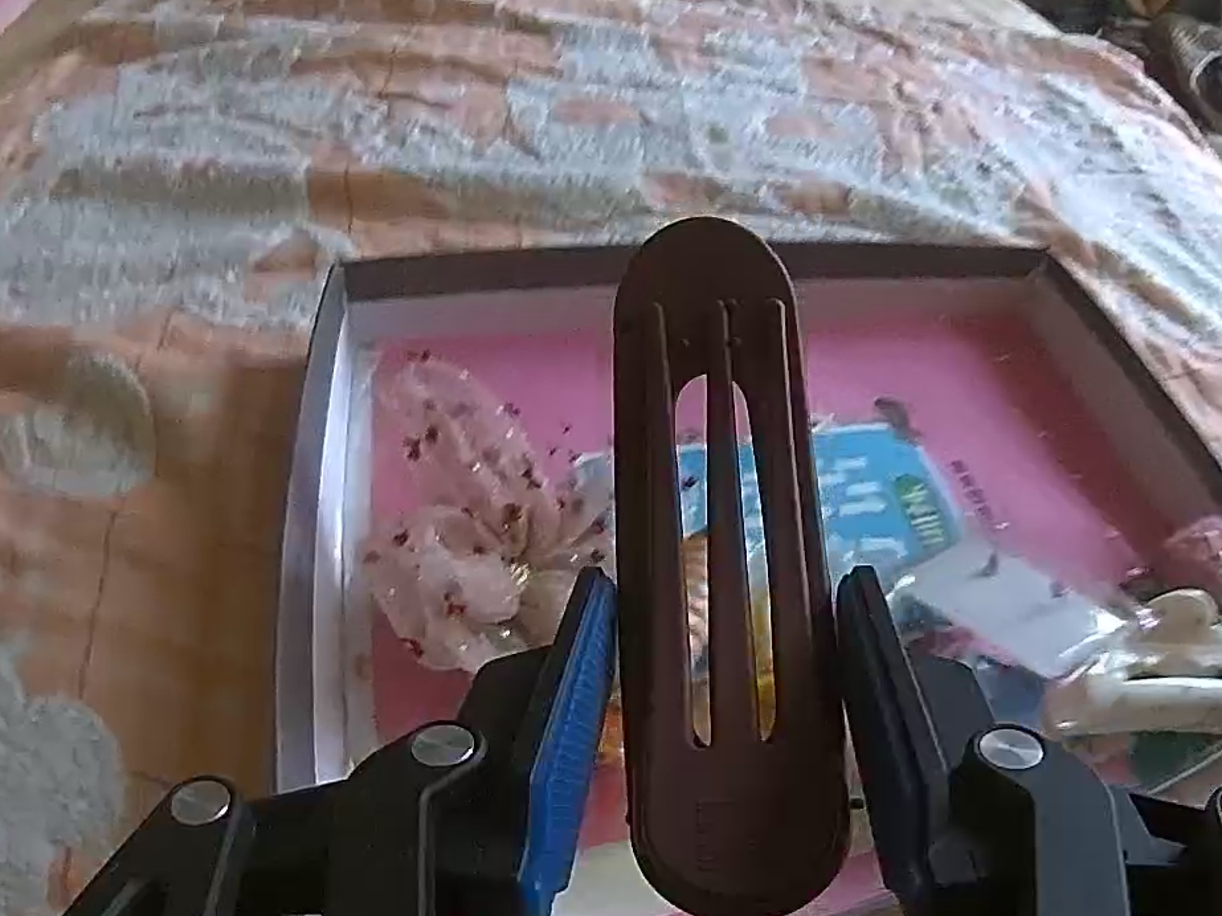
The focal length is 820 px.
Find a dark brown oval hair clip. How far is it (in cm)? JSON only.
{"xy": [740, 806], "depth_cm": 9.8}
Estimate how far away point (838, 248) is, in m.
0.32
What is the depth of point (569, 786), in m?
0.08
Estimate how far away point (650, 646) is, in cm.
11.1
